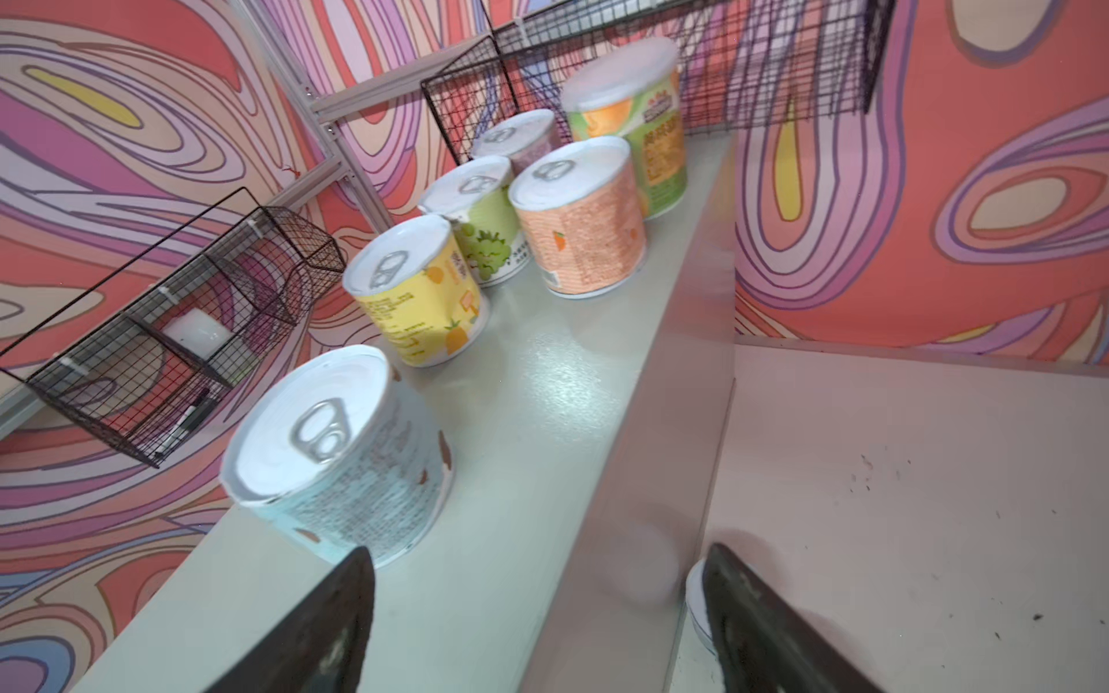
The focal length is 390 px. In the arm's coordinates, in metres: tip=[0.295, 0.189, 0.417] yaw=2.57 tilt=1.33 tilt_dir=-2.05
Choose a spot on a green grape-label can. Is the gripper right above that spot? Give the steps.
Green grape-label can: pixel (483, 228)
Where the gripper would land: (584, 633)
Error right in the image ≈ -0.037 m
Error up in the image ≈ 0.216 m
Image right, in the arm's axes = (cos(yaw), sin(yaw)) = (cos(2.57), sin(2.57)) = (-0.841, 0.541)
Image up, in the arm's axes = (-sin(yaw), cos(yaw)) = (-0.541, -0.841)
Move = error right × image right + error up × image up = -0.037 × (-0.841, 0.541) + 0.216 × (-0.541, -0.841) = (-0.086, -0.202) m
Target = tip + move = (0.295, 0.189) + (-0.086, -0.202) = (0.209, -0.013) m
Distance to move = √((-0.086)² + (-0.202)²) = 0.220 m
Lined up (within 0.02 m)? 0.220 ≥ 0.02, so no
